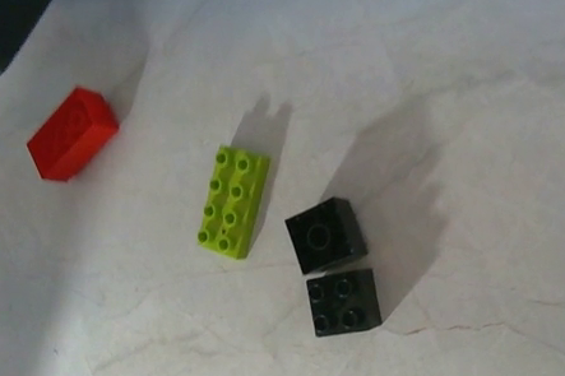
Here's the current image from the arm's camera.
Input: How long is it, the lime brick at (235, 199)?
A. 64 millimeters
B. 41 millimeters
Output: A
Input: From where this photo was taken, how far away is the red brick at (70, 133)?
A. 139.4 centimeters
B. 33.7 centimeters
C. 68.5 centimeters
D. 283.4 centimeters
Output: B
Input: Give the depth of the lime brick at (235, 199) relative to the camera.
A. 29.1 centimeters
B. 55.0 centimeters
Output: A
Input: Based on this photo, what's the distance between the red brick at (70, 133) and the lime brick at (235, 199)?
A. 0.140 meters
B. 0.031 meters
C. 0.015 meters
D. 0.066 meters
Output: A
